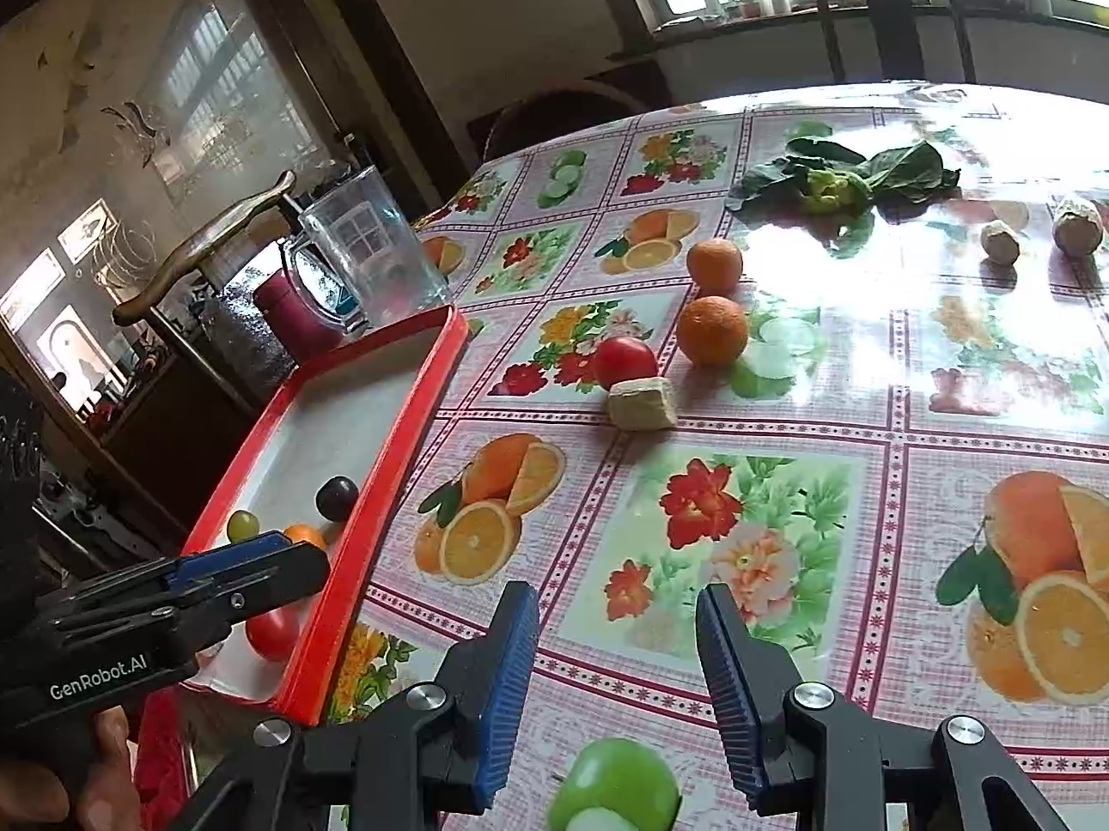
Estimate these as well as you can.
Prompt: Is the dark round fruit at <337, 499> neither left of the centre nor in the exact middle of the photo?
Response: no

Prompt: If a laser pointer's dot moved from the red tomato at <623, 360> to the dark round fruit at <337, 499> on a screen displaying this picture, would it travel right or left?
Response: left

